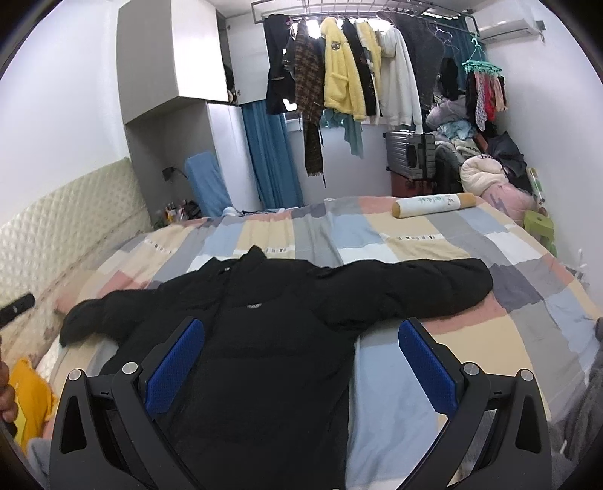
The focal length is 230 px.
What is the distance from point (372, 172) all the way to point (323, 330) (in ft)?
7.134

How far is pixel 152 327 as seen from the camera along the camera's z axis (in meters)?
0.464

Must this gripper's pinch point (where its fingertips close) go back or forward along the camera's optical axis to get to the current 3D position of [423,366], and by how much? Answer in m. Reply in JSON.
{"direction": "back", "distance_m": 0.051}

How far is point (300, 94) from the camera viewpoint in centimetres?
101.9

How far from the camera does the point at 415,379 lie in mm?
309

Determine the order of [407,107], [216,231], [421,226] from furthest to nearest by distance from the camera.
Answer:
[407,107] > [216,231] > [421,226]

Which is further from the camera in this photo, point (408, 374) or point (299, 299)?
point (299, 299)

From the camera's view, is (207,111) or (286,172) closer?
(207,111)

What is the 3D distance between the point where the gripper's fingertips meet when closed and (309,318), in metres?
0.318

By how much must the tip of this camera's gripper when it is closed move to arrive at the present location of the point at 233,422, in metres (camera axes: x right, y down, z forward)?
(-0.097, 0.215, 0.132)

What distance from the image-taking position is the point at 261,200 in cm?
229.5

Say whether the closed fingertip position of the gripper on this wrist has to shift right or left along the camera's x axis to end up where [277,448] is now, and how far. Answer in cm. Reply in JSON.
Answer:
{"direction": "left", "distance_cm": 3.0}

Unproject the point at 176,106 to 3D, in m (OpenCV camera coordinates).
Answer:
(-0.777, -0.911, 1.096)

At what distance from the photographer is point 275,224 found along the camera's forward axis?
93.9cm

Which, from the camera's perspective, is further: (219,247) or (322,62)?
(322,62)

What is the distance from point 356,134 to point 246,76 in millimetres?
1155

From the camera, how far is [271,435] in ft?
0.803

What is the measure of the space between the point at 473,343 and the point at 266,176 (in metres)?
2.148

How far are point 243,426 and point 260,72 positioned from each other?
2.329m

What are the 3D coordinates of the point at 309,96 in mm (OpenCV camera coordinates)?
(52, -832, 1045)

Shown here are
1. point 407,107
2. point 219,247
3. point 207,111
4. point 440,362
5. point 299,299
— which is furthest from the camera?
point 207,111

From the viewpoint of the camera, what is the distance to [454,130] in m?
1.435

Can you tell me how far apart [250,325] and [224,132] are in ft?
5.101

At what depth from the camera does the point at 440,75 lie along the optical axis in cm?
121.9

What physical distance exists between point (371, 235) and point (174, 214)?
4.136 feet

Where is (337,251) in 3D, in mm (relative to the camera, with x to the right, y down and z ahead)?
(110, 1, 667)

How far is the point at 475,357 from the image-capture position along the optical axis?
30.6 centimetres
